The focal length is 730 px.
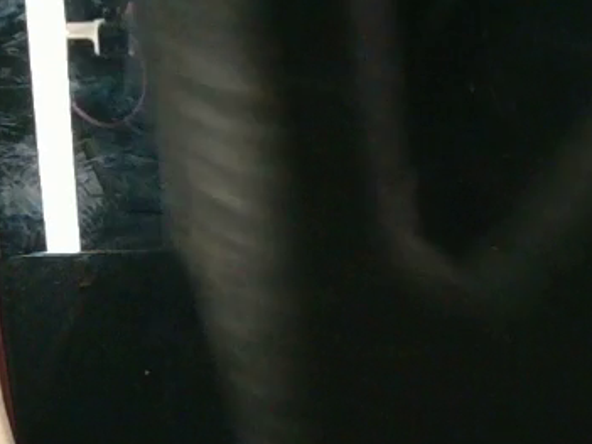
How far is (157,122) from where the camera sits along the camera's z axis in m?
0.08

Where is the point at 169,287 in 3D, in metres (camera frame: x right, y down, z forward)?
(-0.015, 0.008, 0.085)

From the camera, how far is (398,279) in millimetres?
82

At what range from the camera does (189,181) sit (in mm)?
82

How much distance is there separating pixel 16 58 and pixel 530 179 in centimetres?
5.8

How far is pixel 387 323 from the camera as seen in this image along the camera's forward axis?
0.273 feet

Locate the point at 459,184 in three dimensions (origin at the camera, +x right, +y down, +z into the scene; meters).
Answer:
(0.018, -0.004, 0.081)

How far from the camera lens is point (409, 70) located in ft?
0.26

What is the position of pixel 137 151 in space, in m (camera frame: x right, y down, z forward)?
(-0.018, -0.008, 0.082)

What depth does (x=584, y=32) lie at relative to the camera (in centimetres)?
7.7

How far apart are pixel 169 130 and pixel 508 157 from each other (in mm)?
38

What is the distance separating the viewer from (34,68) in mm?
81

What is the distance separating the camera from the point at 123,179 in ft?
0.27

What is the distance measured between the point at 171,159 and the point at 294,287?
0.02 metres

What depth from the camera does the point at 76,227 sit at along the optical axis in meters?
0.08
